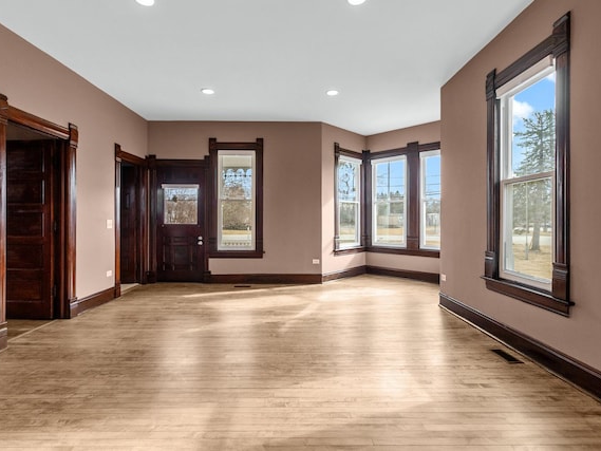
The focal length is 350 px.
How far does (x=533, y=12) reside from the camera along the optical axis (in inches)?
120

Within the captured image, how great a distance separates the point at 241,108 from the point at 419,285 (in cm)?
444

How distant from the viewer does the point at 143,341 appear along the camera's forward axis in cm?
341

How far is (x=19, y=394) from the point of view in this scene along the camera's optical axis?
2.35 m

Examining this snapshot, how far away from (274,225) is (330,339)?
3.35m

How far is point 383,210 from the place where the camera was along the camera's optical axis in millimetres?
7536

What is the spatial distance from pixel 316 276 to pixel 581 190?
4532 millimetres

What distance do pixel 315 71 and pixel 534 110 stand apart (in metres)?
2.46

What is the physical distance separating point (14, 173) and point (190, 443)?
4129 mm

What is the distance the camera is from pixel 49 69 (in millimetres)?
3899

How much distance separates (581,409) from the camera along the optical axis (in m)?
2.21

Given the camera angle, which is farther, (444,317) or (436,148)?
(436,148)

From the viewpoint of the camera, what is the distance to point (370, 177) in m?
7.71

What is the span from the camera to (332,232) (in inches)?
269

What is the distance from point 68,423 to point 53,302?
2749 millimetres

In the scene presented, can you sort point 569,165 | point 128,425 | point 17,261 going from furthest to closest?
point 17,261
point 569,165
point 128,425

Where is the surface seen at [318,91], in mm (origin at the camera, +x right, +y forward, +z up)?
(259, 5079, 1954)

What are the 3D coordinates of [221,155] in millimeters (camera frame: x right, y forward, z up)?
(-1515, 6623, 1331)

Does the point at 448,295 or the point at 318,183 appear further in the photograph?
the point at 318,183

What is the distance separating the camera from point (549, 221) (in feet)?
9.78

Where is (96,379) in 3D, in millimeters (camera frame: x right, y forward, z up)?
(-1529, 2585, -1156)

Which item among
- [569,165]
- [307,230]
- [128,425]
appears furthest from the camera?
[307,230]

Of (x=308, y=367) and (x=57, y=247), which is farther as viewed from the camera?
(x=57, y=247)
